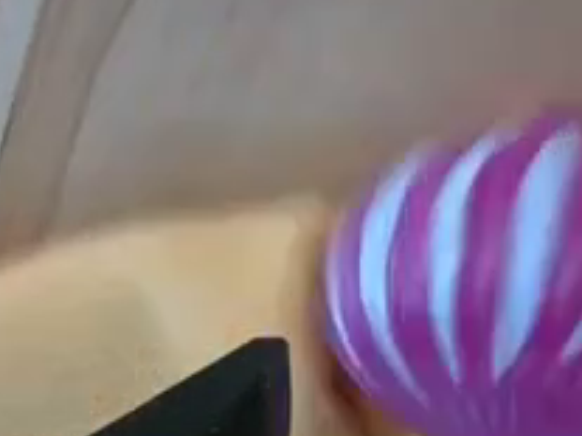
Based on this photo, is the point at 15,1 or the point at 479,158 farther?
the point at 15,1

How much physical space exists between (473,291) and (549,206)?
0.53 inches

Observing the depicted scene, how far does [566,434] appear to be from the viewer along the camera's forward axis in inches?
4.24

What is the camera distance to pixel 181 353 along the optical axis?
0.151m

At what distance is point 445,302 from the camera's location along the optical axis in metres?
0.107

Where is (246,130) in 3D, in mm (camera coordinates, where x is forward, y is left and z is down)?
(154, 7, -14)

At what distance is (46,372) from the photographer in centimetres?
16.3

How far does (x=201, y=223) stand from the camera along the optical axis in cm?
16.5

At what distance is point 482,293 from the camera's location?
10.5 cm

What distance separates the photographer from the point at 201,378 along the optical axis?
9.5 centimetres

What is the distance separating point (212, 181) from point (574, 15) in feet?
0.221

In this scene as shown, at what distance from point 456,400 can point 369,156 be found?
5.1 centimetres

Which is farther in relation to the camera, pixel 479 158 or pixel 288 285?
pixel 288 285

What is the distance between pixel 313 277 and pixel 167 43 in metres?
0.044

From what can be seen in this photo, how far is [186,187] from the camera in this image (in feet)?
0.534

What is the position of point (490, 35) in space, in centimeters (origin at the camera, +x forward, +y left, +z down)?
(13.4, -3.0, -2.7)

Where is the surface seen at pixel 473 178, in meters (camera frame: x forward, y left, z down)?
(0.109, -0.022, -0.005)

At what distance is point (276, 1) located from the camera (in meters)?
0.141

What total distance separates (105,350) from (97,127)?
3.7 cm
